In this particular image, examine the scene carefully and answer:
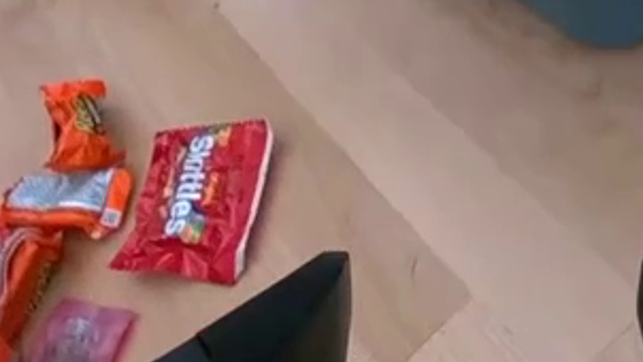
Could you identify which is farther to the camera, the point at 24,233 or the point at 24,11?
the point at 24,11

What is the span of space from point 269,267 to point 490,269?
10.6 centimetres

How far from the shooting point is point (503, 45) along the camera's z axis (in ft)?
1.054

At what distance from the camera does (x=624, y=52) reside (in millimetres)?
288

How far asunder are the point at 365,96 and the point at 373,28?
44mm

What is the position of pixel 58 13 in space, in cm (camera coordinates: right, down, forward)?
(-18.1, -11.8, 51.3)

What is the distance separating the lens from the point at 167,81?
424 mm

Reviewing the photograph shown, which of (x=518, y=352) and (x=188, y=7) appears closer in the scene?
(x=518, y=352)

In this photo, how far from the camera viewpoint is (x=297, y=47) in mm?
386

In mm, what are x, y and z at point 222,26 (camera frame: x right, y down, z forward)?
(-57, -93, 424)

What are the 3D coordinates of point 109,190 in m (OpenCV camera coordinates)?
(-0.109, 0.005, 0.384)

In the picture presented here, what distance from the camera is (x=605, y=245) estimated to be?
25.6 cm

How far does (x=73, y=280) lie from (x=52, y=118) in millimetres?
98

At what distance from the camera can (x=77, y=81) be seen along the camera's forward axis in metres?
0.464

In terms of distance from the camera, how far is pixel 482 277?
10.87 inches

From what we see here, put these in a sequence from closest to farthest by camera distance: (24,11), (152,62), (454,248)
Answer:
1. (454,248)
2. (152,62)
3. (24,11)

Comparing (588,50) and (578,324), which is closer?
(578,324)

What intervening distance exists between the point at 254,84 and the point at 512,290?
192 mm

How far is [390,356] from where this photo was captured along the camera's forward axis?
0.918 ft

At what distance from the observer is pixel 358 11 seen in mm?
377

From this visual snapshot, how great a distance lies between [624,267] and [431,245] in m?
0.081

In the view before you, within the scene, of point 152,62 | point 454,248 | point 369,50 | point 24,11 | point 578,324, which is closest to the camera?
point 578,324

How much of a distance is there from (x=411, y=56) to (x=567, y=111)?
89 mm
